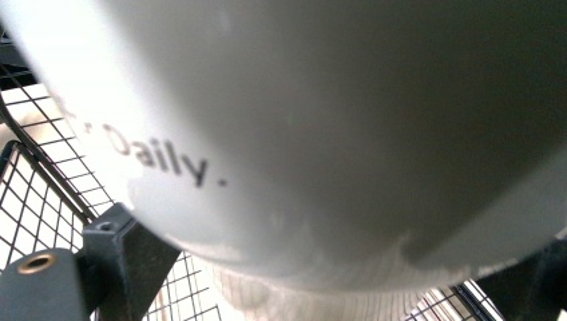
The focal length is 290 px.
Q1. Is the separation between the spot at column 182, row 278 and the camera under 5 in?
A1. Nope.

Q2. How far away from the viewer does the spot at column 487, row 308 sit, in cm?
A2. 17.4 cm.

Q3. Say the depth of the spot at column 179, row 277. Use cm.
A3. 19.4 cm.

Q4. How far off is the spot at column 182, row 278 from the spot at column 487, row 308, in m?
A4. 0.192 m.

